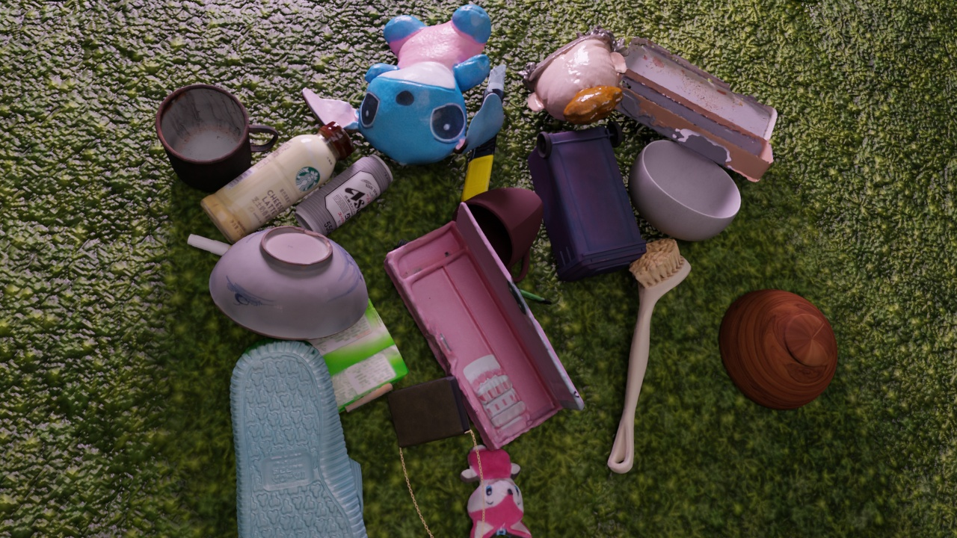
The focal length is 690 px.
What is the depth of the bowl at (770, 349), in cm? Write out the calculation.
Edges: (777, 289), (777, 409)
Actual size ~ 14.0 cm
Size in the image = 409 - 289 = 120 px
Distance = focal length * actual size / size in the image = 690 * 14.0 / 120 = 80.5 cm
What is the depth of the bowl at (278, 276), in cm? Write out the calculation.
Edges: (208, 284), (366, 285)
Actual size ~ 15.1 cm
Size in the image = sqrt((366 - 208)**2 + (285 - 284)**2) = 158 px
Distance = focal length * actual size / size in the image = 690 * 15.1 / 158 = 65.9 cm
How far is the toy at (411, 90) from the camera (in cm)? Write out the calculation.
Edges: (303, 96), (501, 97)
Actual size ~ 22.1 cm
Size in the image = sqrt((501 - 303)**2 + (97 - 96)**2) = 198 px
Distance = focal length * actual size / size in the image = 690 * 22.1 / 198 = 77.0 cm
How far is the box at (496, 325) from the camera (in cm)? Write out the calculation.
Edges: (425, 234), (536, 426)
Actual size ~ 22.1 cm
Size in the image = sqrt((536 - 425)**2 + (426 - 234)**2) = 222 px
Distance = focal length * actual size / size in the image = 690 * 22.1 / 222 = 68.7 cm
